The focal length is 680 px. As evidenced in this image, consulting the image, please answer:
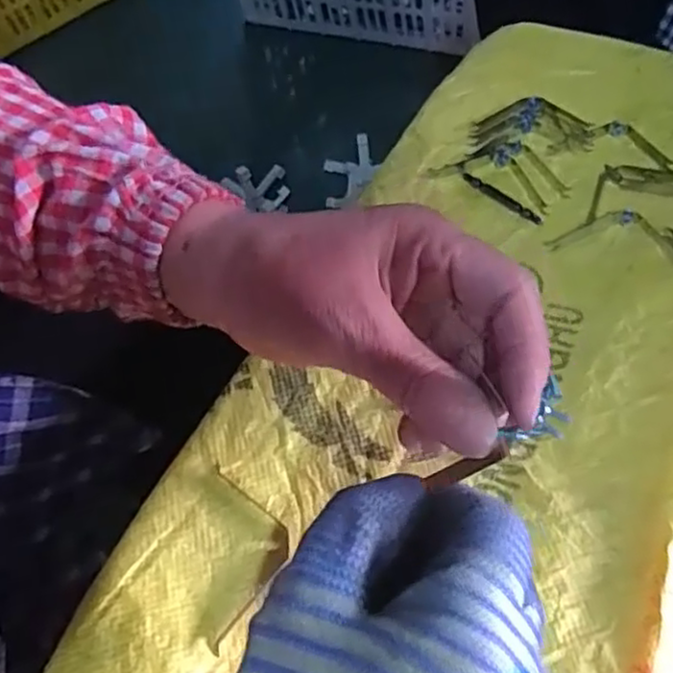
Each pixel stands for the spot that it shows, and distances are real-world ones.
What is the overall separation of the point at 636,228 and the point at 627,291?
0.151 feet

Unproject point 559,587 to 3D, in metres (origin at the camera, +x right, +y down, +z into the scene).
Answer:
(0.098, 0.105, 0.308)

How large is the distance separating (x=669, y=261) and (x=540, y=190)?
94 mm

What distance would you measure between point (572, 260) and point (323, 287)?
0.219 m

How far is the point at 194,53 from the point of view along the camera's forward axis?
1.165 m

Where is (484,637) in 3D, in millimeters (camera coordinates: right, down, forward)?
(36, 70, 174)

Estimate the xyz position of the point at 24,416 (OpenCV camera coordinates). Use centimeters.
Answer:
(-18.0, 4.1, 41.7)

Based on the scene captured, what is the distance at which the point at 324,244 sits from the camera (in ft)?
0.782

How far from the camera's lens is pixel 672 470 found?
0.317 meters

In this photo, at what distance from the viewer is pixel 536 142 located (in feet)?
1.432

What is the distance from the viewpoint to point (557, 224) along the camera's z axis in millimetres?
408

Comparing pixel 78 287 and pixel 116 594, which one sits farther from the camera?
pixel 116 594

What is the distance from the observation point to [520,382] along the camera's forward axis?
222mm

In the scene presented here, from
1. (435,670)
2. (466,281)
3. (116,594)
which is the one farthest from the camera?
(116,594)

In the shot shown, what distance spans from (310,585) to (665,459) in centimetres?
20.5

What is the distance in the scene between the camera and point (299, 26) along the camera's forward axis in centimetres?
107.6

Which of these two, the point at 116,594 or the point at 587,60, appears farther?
the point at 587,60

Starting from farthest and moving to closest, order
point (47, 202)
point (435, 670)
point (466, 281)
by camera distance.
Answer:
point (47, 202), point (466, 281), point (435, 670)

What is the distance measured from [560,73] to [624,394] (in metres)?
0.250

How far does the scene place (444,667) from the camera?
169 mm

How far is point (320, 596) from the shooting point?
0.632ft

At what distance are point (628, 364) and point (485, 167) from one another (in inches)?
6.27

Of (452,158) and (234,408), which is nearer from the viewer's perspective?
(234,408)
